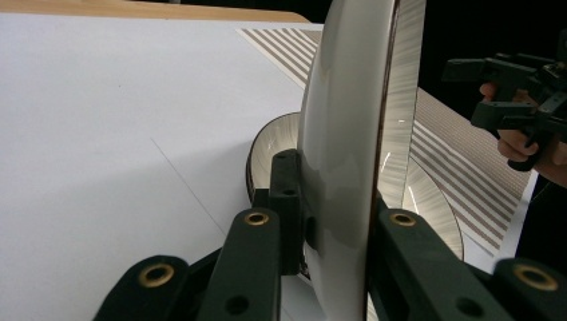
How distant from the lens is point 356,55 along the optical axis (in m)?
0.067

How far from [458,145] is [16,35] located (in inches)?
21.66

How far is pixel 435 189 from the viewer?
26.2 cm

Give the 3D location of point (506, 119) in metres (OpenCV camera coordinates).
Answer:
(0.203, -0.038, 0.263)

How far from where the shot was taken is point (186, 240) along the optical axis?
7.49 inches

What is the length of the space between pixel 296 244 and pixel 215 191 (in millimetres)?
156

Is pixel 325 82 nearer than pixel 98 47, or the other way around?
pixel 325 82

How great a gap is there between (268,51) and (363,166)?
0.408 meters

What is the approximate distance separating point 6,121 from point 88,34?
6.12 inches

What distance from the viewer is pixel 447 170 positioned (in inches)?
14.75

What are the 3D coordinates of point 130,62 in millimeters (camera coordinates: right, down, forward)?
(-162, -104, 305)

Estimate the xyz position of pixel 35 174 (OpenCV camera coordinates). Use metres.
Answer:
(-0.160, 0.009, 0.185)

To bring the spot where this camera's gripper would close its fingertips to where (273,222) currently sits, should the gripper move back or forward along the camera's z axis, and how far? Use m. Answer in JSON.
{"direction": "back", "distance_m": 0.042}

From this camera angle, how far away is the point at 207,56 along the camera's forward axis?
36.8 cm

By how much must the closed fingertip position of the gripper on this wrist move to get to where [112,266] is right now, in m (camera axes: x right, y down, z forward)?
(-0.107, 0.053, 0.051)

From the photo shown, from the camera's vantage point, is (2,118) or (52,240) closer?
(52,240)

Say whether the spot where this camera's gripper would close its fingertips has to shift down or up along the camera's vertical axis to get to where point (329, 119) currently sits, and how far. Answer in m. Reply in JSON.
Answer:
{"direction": "up", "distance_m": 0.017}

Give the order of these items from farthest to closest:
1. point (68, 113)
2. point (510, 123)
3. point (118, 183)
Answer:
point (510, 123) > point (68, 113) > point (118, 183)

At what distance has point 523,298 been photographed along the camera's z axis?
5.2cm

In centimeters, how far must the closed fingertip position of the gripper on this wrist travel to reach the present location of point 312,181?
3.4

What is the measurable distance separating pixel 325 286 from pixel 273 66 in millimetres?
374

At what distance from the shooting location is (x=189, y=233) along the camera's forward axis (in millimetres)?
194

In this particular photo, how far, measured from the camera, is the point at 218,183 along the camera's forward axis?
233mm

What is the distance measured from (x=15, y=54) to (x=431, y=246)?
34.8 centimetres

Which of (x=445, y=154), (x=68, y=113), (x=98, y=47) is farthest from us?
(x=445, y=154)

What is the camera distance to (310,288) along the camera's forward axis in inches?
7.75

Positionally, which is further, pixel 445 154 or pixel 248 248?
pixel 445 154
